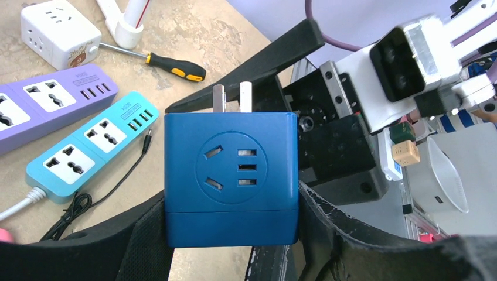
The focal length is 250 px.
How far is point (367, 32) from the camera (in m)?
0.664
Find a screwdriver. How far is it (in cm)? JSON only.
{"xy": [187, 69], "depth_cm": 42.6}
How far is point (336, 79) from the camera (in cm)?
18.4
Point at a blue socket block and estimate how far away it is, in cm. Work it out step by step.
Location: (232, 180)
Edge pixels: (230, 113), (232, 246)
Apparent size = √((232 - 230)² + (246 - 113)²) = 133 px
Real size ≈ 5.7 cm
Distance from the camera = focal length × real size / apparent size = 250 × 5.7 / 133 = 10.7 cm
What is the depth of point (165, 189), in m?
0.108
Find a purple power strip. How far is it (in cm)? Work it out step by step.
Location: (55, 98)
Edge pixels: (38, 76), (61, 127)
Apparent size = √((61 - 38)² + (127 - 76)²) = 56 px
Real size ≈ 5.7 cm
Distance from the camera = focal length × real size / apparent size = 250 × 5.7 / 56 = 25.4 cm
